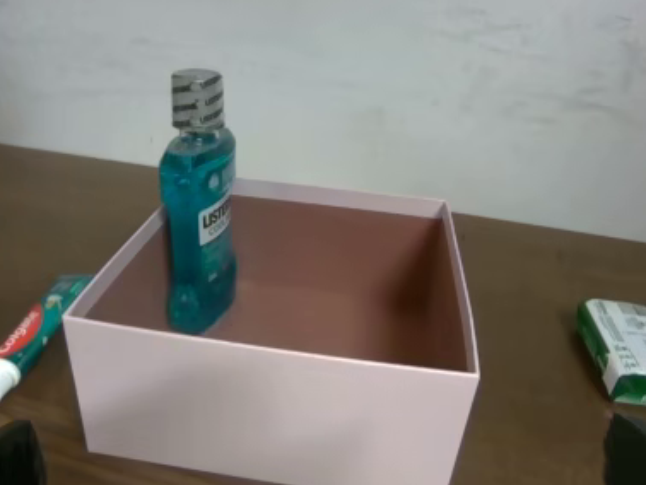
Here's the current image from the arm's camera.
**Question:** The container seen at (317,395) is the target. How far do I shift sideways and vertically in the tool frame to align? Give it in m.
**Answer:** 0.003 m to the right, 0.095 m down

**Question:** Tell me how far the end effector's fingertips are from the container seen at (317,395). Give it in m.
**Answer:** 0.161 m

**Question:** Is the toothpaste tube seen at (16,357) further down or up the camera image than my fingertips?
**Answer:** Up

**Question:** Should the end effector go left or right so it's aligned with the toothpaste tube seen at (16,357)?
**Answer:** Left

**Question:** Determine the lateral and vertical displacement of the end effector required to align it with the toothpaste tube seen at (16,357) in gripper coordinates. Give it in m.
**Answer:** 0.181 m to the left, 0.131 m down

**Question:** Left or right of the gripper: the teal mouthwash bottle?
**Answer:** Left

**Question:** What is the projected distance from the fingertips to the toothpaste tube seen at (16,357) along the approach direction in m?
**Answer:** 0.206 m

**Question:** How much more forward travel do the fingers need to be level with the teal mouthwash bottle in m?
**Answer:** 0.253 m

